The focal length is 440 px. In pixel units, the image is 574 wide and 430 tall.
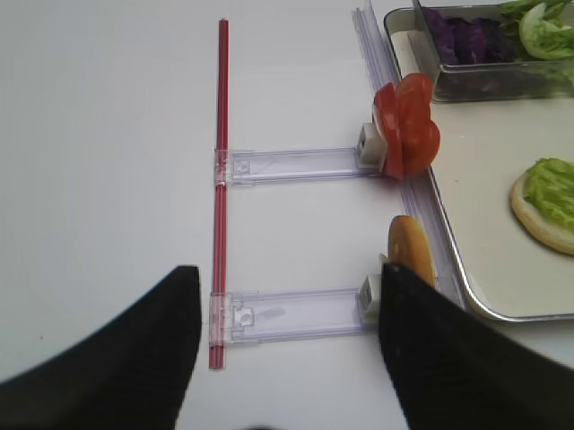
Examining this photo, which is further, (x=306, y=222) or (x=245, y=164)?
(x=245, y=164)

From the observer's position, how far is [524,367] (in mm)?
68

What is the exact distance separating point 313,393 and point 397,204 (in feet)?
0.566

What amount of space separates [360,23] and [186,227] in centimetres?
32.9

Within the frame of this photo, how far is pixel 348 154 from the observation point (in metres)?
0.419

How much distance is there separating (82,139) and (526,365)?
43.7 centimetres

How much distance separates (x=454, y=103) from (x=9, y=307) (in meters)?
0.438

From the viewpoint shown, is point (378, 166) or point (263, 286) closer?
point (263, 286)

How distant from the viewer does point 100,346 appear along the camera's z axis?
0.253 ft

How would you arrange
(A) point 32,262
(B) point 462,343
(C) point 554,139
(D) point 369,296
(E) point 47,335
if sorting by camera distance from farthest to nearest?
(C) point 554,139 > (A) point 32,262 > (E) point 47,335 > (D) point 369,296 > (B) point 462,343

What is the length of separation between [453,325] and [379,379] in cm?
24.9

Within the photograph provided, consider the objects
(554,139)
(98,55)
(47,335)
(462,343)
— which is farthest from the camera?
(98,55)

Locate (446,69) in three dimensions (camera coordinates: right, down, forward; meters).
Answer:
(0.150, -0.119, 0.421)

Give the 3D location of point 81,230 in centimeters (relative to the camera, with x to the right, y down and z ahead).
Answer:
(-17.4, 3.1, 37.2)

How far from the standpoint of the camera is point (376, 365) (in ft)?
1.025

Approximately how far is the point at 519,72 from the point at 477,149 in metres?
0.088

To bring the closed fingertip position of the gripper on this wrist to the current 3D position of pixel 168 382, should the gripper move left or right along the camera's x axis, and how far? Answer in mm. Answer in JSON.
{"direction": "left", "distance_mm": 26}

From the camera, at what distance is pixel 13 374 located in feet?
1.014

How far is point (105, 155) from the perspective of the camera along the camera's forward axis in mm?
417

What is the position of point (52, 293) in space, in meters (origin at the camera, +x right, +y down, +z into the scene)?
(-0.182, 0.077, 0.342)

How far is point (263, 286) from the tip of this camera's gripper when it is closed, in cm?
22.9

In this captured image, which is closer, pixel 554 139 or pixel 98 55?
pixel 554 139

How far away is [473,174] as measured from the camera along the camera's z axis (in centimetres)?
40.5

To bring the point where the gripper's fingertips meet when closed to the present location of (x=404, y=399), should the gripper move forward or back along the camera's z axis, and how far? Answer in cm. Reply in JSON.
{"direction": "back", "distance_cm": 2.1}

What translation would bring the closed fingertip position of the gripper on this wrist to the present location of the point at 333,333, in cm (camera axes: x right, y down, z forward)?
(3.2, 7.5, 20.4)

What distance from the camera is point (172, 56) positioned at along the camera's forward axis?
0.496m

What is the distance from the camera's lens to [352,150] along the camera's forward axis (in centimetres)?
42.2
